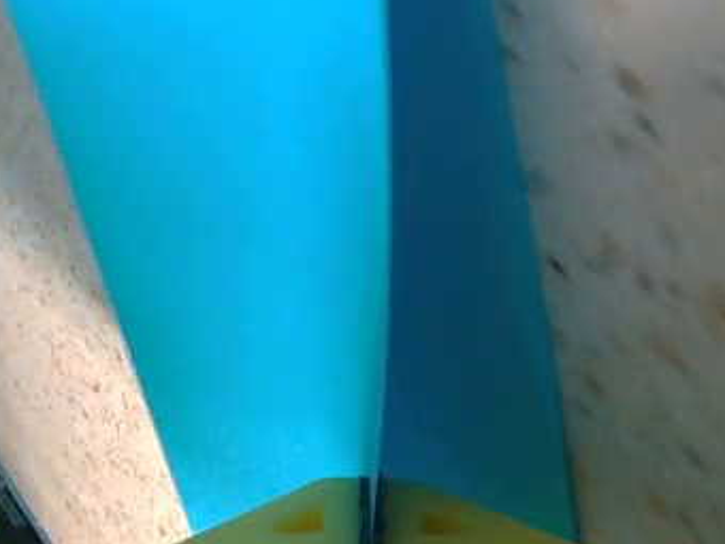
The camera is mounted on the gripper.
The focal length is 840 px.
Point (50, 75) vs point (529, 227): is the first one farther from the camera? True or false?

true

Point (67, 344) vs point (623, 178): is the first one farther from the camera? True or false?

true

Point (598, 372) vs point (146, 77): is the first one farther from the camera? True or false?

false

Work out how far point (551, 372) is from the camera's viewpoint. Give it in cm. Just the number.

8.5

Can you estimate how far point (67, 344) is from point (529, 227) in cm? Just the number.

20.0

